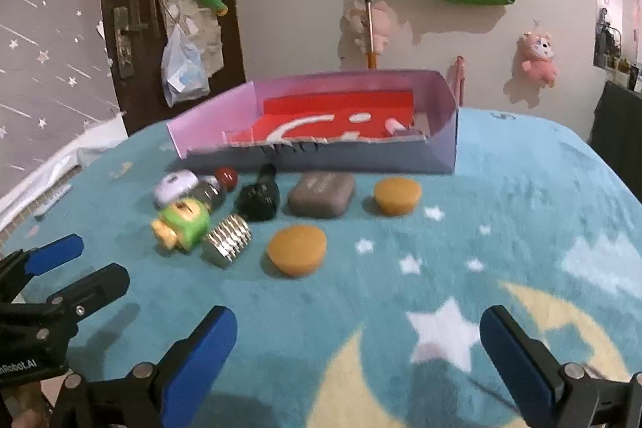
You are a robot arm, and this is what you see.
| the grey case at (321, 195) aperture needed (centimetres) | 5.0 |
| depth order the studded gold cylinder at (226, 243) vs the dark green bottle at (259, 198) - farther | dark green bottle |
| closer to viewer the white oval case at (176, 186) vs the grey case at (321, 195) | grey case |
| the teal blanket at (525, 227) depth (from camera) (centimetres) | 19.2 |
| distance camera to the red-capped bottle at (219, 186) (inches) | 9.4 |
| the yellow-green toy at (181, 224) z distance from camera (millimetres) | 186 |
